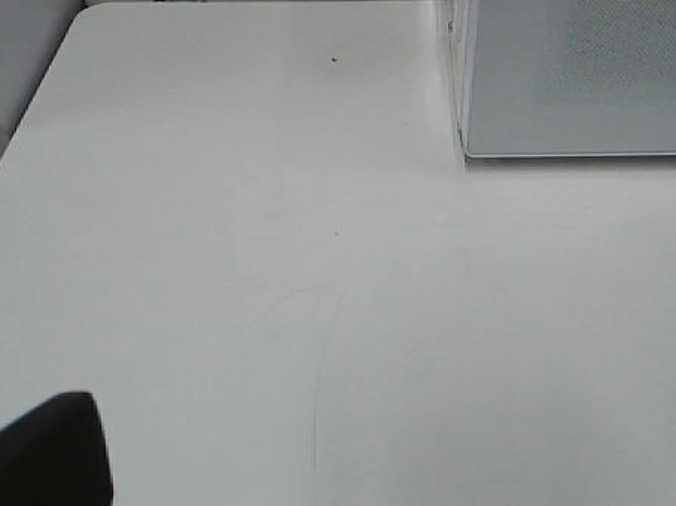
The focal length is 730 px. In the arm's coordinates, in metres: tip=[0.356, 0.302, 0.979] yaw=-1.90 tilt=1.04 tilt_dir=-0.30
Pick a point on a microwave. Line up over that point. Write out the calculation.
Microwave: pixel (667, 54)
Spot straight below the gripper: below the image
Gap right in the image ≈ 0.168 m
Gap up in the image ≈ 0.356 m
Image right, in the arm's axes = (cos(yaw), sin(yaw)) = (cos(-1.90), sin(-1.90)) = (-0.323, -0.946)
Image up, in the arm's axes = (-sin(yaw), cos(yaw)) = (0.946, -0.323)
Move = gap right · image right + gap up · image up = 0.168 · (-0.323, -0.946) + 0.356 · (0.946, -0.323) = (0.283, -0.274) m
Target = tip + move = (0.356, 0.302) + (0.283, -0.274) = (0.639, 0.028) m
Length of the move = √(0.283² + (-0.274)²) = 0.394 m
Lined up before the move (within 0.02 m)? 0.394 ≥ 0.02, so no
